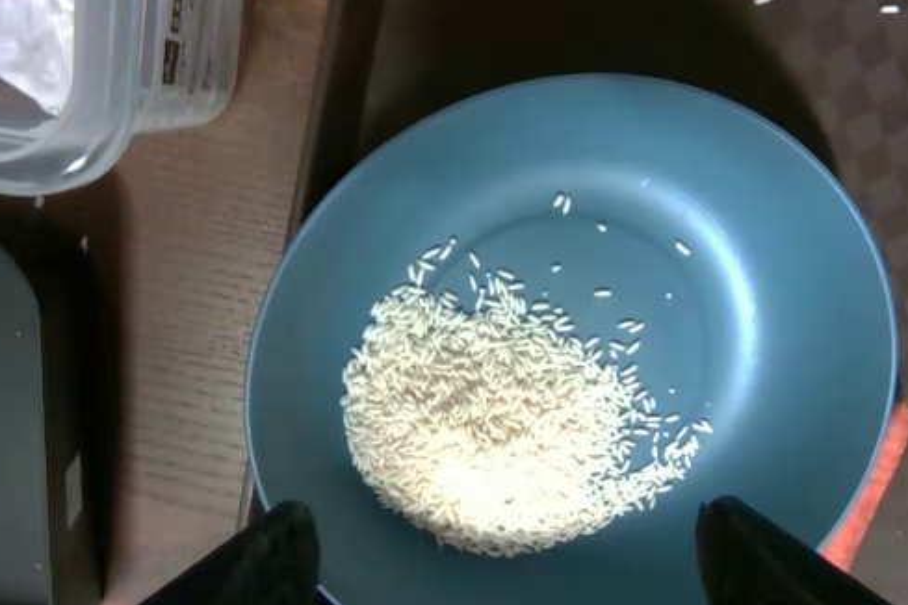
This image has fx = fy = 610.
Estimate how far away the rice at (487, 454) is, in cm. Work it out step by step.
Real span ~ 9.4 cm
Edges: (435, 535), (563, 336)
Span in the image = sqrt((563 - 435)**2 + (535 - 336)**2) = 237 px
Distance from the camera = focal length * real span / span in the image = 610 * 9.4 / 237 = 24.2 cm
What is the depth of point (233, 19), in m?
0.172
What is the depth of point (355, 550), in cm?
21.2
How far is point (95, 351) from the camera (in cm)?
20.6
